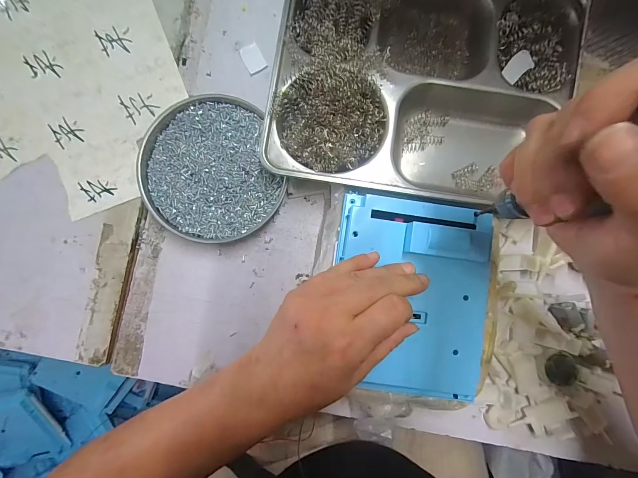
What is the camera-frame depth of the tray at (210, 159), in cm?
28.8
